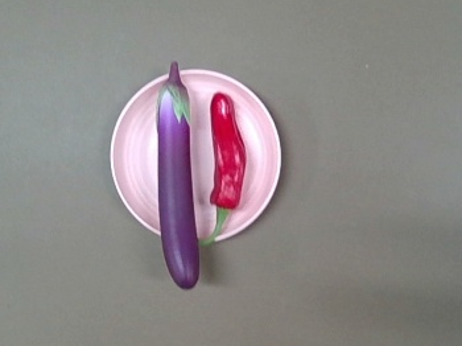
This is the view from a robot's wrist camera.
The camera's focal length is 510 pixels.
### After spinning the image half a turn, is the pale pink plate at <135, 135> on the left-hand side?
No

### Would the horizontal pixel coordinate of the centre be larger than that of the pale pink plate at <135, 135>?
Yes

